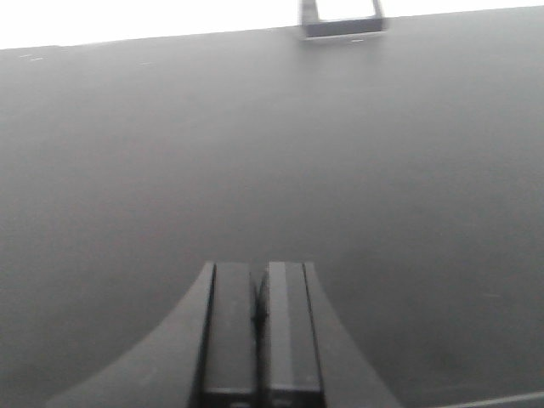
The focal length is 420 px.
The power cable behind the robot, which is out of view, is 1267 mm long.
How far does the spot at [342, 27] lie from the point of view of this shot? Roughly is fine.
73cm
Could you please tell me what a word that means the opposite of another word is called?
It is called an antonym.
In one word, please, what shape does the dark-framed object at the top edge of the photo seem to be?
Rectangular
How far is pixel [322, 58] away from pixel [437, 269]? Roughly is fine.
44cm
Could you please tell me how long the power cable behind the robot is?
1267 mm
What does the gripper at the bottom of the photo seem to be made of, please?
Probably grey plastic
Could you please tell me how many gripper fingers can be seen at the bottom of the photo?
There are two gripper fingers.
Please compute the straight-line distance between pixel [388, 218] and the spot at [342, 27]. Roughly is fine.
50cm
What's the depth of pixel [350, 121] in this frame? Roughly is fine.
47cm
